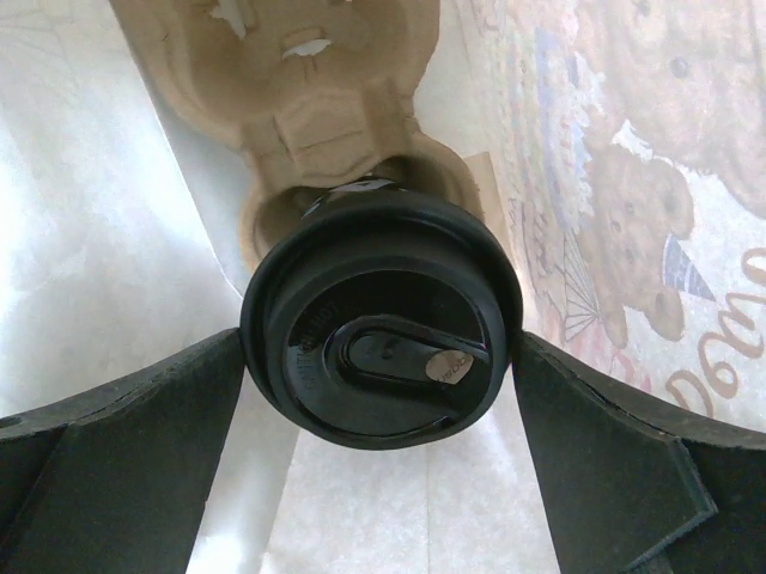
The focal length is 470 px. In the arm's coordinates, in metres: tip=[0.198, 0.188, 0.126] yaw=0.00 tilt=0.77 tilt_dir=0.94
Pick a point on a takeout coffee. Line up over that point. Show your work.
Takeout coffee: pixel (381, 333)
Going straight down, the gripper lands at: (375, 342)
Offset right in the image ≈ -0.004 m
Offset up in the image ≈ 0.008 m
Image right, in the arm's axes = (cos(yaw), sin(yaw)) = (cos(0.00), sin(0.00)) = (1.000, 0.000)
Image up, in the arm's axes = (-sin(yaw), cos(yaw)) = (0.000, 1.000)
Move = offset right × image right + offset up × image up = -0.004 × (1.000, 0.000) + 0.008 × (0.000, 1.000) = (-0.004, 0.008) m
Goal = tip + move = (0.198, 0.188) + (-0.004, 0.008) = (0.194, 0.196) m
Length of the move = √((-0.004)² + 0.008²) = 0.009 m
Already lined up (within 0.02 m)? 0.009 < 0.02, so yes
